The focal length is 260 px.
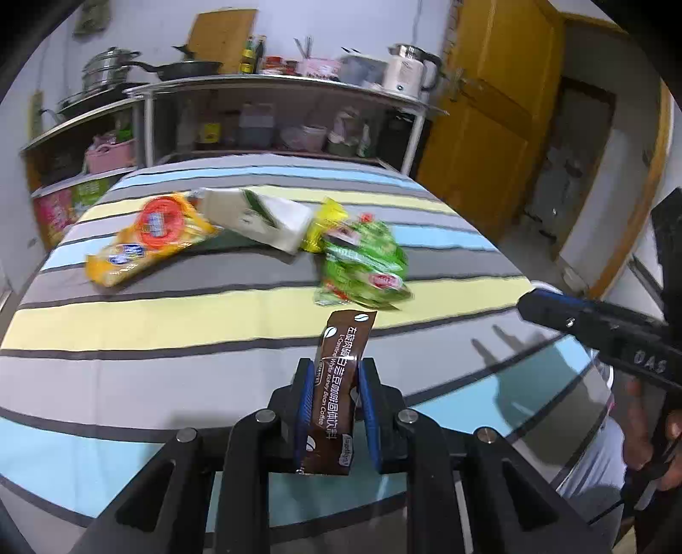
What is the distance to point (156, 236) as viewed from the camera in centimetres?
18.5

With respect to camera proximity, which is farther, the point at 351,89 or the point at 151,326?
the point at 351,89

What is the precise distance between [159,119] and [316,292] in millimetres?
1090

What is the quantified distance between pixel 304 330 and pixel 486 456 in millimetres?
128

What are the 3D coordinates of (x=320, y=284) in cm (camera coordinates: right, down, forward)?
(-1.3, -1.0, 20.0)

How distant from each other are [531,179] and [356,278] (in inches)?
126.45

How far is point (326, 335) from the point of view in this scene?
0.453 feet

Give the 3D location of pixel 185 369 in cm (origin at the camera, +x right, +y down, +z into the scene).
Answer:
(-8.5, 4.0, 12.4)

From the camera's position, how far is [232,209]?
17.5 centimetres

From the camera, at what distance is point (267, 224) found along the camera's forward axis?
0.616 ft

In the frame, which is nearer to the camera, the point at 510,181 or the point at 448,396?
the point at 448,396

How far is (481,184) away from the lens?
3.860ft

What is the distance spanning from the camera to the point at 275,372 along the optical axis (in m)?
0.14

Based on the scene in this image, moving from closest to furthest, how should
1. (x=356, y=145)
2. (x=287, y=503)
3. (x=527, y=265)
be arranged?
(x=287, y=503)
(x=356, y=145)
(x=527, y=265)

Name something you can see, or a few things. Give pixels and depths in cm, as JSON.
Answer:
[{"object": "orange packet", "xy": [149, 239], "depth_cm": 18.1}, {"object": "white packet", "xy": [260, 217], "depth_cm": 18.4}, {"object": "brown coffee sachet", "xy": [348, 337], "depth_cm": 13.4}, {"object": "striped table", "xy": [171, 315], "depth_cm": 14.9}, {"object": "green packet", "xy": [367, 264], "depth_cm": 17.8}]

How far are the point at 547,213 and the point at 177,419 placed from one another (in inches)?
159.38

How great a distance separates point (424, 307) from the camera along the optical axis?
204 millimetres

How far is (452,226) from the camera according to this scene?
14.08 inches
